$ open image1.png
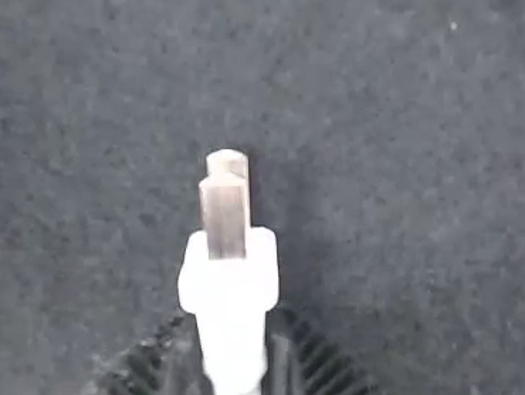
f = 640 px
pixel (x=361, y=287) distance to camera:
11.4cm
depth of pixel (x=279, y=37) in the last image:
10.0cm
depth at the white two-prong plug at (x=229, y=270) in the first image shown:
10.0cm
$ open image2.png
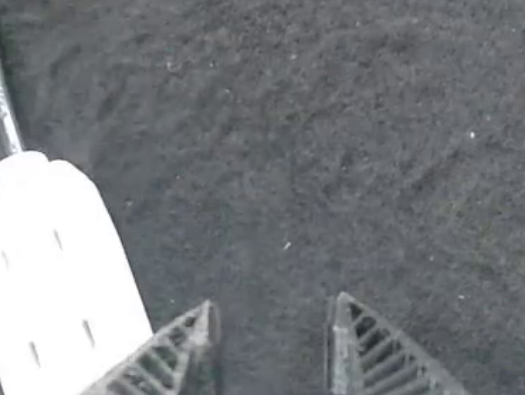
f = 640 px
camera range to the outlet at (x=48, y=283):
13.7cm
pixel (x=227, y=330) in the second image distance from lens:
15.0cm
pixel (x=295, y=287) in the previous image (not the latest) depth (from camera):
11.5cm
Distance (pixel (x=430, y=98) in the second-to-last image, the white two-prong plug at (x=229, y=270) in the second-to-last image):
4.2cm
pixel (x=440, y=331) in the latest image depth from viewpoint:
14.5cm
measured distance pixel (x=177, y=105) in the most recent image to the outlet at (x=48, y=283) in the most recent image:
5.5cm
